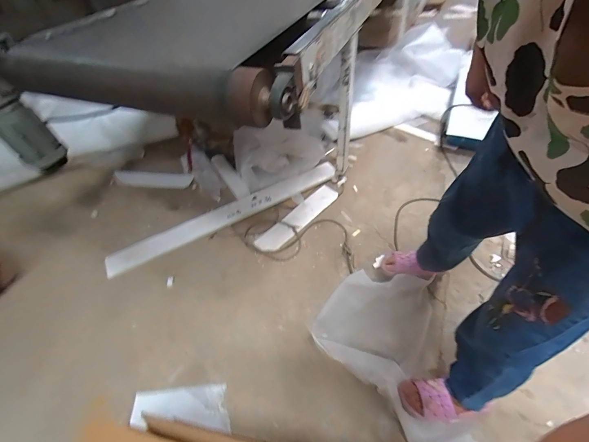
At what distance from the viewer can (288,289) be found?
3.760 ft

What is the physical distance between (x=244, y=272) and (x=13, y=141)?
1.019 meters

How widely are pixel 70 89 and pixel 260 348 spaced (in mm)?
1005

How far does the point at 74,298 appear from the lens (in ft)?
3.882

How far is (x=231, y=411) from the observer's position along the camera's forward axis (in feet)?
2.831

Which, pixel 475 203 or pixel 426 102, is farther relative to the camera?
pixel 426 102

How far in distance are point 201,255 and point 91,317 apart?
45.7 centimetres

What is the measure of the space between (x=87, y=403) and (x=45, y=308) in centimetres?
50.3

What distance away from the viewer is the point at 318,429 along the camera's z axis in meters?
0.832

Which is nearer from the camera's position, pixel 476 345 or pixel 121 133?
pixel 476 345

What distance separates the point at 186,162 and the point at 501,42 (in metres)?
1.867

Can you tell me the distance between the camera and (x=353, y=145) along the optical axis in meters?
1.768

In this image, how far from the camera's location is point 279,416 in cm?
85.0

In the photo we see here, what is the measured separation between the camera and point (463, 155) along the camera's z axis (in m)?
1.600

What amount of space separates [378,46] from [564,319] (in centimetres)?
262.9

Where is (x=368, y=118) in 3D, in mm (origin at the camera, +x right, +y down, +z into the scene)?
(489, -685, 1915)

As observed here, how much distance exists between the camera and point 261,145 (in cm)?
157.9

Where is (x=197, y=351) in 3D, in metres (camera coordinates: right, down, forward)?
(-0.335, 0.453, 0.997)

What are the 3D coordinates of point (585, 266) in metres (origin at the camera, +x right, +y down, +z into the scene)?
(0.430, 0.067, 0.426)

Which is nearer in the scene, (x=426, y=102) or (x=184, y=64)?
(x=184, y=64)

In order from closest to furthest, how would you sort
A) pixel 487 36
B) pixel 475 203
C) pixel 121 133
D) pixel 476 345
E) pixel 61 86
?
pixel 487 36 → pixel 476 345 → pixel 475 203 → pixel 61 86 → pixel 121 133

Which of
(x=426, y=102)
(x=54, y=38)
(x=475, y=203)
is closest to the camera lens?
(x=475, y=203)

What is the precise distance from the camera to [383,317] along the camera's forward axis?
1010 millimetres
